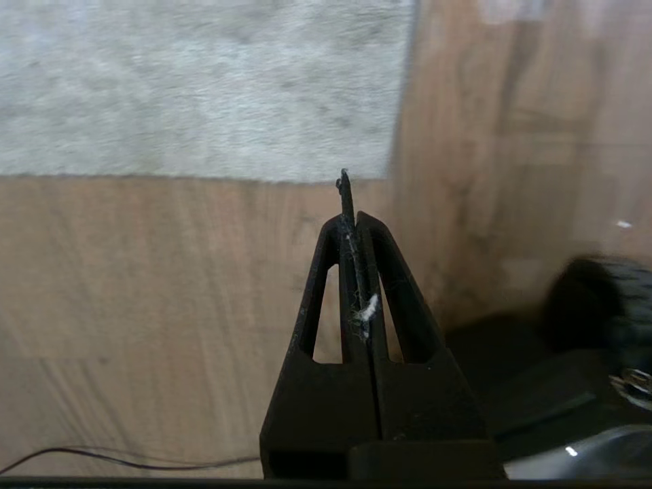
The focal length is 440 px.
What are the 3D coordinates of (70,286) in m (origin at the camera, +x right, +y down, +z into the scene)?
(-0.318, 0.053, 0.535)

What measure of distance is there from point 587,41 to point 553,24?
0.038 metres

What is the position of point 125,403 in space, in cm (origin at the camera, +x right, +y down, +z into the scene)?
(-30.5, 24.1, 65.2)

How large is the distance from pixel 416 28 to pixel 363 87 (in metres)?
0.069

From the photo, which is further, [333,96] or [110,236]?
[110,236]

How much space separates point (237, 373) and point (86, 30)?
452 mm

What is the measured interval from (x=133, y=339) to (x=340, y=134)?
39.5cm

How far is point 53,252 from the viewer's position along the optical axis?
0.509m

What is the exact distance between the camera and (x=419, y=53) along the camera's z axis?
0.410 metres

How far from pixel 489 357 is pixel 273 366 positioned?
0.944 ft

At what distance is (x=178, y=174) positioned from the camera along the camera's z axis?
0.448 metres

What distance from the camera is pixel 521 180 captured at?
0.481 m

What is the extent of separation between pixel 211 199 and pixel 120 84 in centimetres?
14.0

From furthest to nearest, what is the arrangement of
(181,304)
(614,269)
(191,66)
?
(181,304) > (614,269) > (191,66)

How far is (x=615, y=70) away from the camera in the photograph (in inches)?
16.68

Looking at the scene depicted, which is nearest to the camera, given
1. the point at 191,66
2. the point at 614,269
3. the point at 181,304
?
the point at 191,66

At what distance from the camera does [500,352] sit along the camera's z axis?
51.8 centimetres

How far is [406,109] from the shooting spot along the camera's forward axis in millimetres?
436

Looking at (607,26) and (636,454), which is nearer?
(636,454)

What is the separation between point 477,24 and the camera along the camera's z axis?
0.398 m

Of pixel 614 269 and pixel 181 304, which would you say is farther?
pixel 181 304

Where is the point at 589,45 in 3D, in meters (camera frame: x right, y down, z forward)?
(0.240, -0.182, 0.411)

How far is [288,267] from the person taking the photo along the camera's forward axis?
53.1cm
